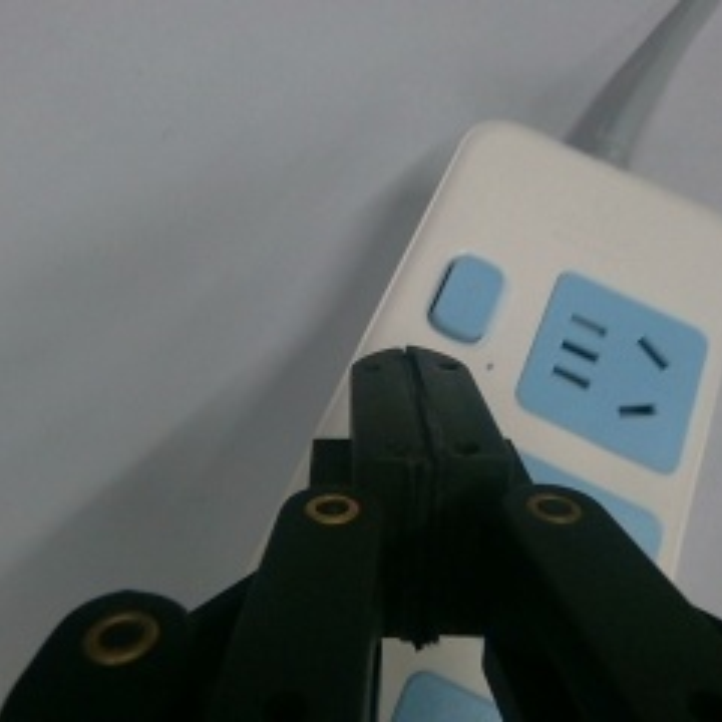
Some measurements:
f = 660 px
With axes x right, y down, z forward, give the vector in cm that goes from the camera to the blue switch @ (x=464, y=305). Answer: (2.4, -1.1, 13.1)
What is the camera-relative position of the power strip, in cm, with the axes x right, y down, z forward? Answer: (4.7, -1.7, 13.7)
